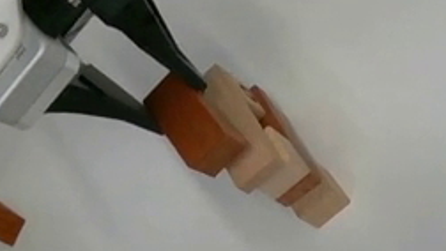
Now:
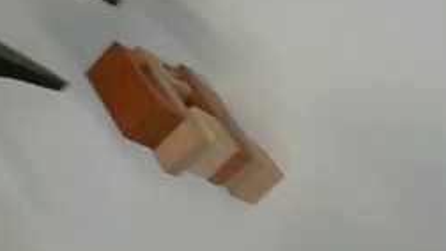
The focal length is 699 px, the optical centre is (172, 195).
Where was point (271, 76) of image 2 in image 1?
[342, 104]
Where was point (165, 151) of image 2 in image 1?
[238, 169]
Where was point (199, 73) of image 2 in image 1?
[272, 97]
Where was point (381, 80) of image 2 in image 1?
out of view
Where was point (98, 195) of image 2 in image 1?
[159, 208]
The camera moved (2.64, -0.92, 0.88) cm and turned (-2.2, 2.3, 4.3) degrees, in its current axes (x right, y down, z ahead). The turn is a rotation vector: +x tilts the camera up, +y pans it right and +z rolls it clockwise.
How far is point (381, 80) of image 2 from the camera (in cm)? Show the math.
In image 1: out of view, so can't triangulate
Depth ≈ 44.5 cm
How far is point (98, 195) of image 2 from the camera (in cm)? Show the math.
In image 1: (159, 208)
Lens distortion: small
Corrected for the turn = (159, 208) rotated by (2.2, -2.3, -4.3) degrees = (131, 183)
Shift in x = 131 - 98 = 33 px
Pixels from centre = 131 - 172 = -41 px
Depth = (focal length · move right - pixels from centre · move ahead) / shift = (699 · 2.64 - (-41) · 0.88) / 33 = (1845.36 - (-36.08)) / 33 = 1881.44 / 33 = 57.0 cm
